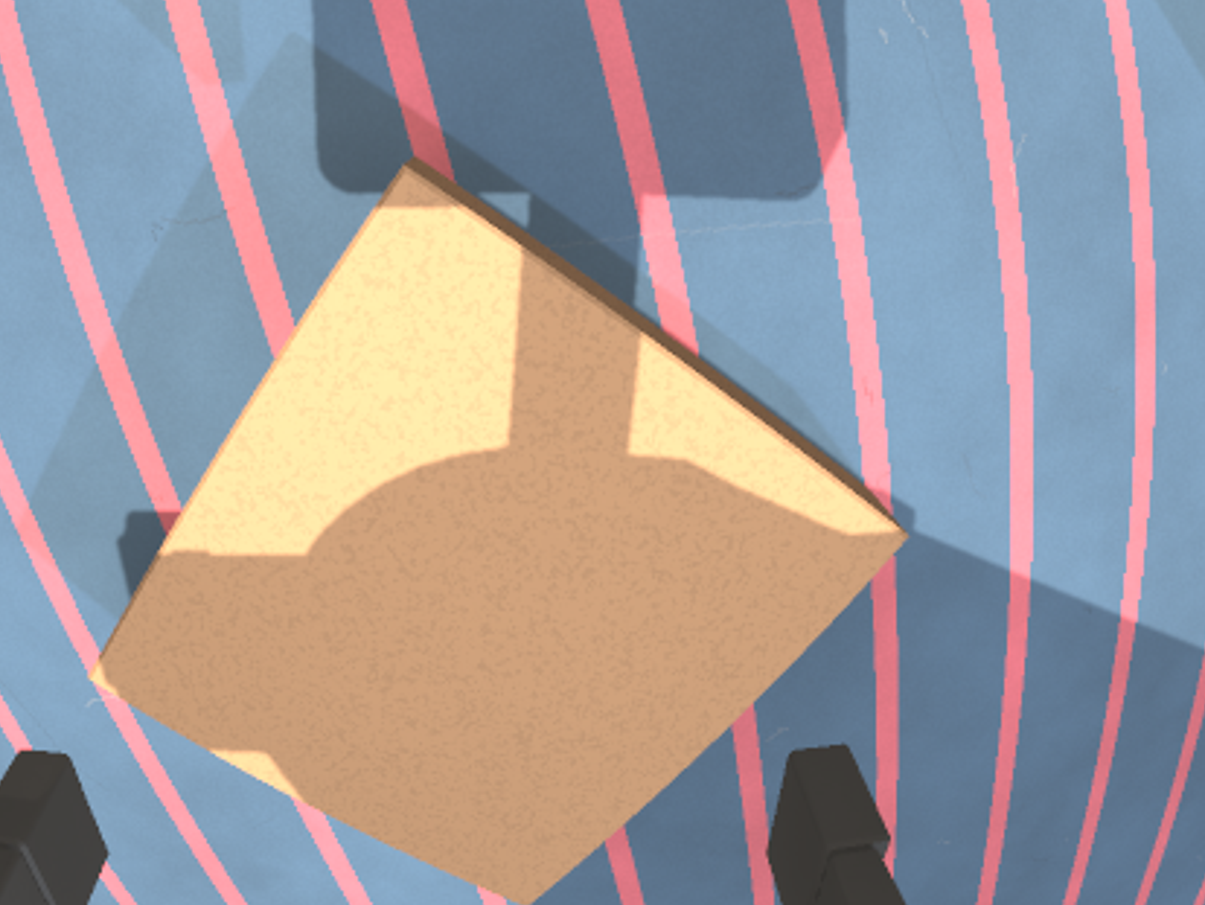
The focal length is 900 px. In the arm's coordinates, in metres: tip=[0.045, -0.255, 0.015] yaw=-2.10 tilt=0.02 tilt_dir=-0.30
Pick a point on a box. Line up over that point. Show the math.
Box: at (487, 554)
Spot straight below the gripper: (446, 566)
Offset right in the picture: about 0.006 m
Offset up in the picture: about 0.002 m
Picture right, in the arm's axes = (cos(yaw), sin(yaw)) = (cos(-2.10), sin(-2.10)) = (-0.505, -0.863)
Picture up, in the arm's axes = (-sin(yaw), cos(yaw)) = (0.863, -0.505)
Move = offset right * picture right + offset up * picture up = 0.006 * (-0.505, -0.863) + 0.002 * (0.863, -0.505) = (-0.001, -0.006) m
Goal = tip + move = (0.045, -0.255) + (-0.001, -0.006) = (0.044, -0.261) m
Distance to move = sqrt((-0.001)^2 + (-0.006)^2) = 0.006 m
Lined up before moving (within 0.02 m)? 0.006 < 0.02, so yes
